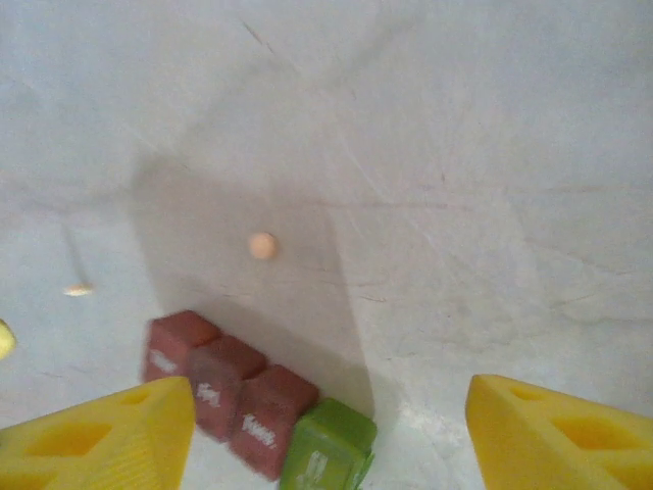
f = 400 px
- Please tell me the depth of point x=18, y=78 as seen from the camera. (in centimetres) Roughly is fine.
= 25
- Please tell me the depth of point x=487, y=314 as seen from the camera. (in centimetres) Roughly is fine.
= 14
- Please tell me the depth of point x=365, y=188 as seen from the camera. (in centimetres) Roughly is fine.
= 15
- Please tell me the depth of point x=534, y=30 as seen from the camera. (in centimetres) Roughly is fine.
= 12
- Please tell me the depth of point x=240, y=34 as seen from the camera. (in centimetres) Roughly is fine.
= 17
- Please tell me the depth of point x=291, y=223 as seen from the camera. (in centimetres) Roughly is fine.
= 17
